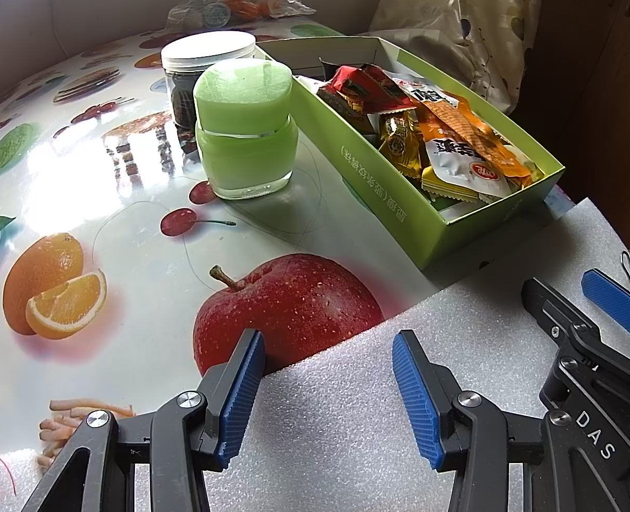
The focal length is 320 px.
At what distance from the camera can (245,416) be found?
0.279 feet

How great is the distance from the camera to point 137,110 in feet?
0.761

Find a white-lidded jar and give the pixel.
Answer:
(204,64)

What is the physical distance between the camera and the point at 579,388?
0.072 m

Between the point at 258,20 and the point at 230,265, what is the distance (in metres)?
0.500

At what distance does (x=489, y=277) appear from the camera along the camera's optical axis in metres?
0.152

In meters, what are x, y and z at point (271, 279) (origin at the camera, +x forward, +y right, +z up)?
(0.147, -0.020, -0.011)

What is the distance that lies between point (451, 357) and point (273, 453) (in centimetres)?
8.2

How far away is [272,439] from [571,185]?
0.961 meters

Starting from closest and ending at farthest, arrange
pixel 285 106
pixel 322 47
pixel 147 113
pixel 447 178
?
pixel 285 106, pixel 447 178, pixel 147 113, pixel 322 47

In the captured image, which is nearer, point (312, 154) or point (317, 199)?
point (317, 199)

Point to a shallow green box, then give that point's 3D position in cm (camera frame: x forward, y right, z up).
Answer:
(381, 199), at (16.4, 3.5, 3.0)

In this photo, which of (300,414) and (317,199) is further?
(317,199)

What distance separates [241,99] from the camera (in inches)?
5.05

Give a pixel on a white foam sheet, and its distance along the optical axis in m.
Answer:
(355, 481), 0.093 m

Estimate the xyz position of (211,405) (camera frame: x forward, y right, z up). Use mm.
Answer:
(74, -27, -39)

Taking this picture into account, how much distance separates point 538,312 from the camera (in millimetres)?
133

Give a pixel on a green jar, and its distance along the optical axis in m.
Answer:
[245, 132], 0.138 m

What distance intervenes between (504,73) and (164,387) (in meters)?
0.735

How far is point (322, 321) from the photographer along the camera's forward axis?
13.7 centimetres

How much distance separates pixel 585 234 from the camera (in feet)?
0.583
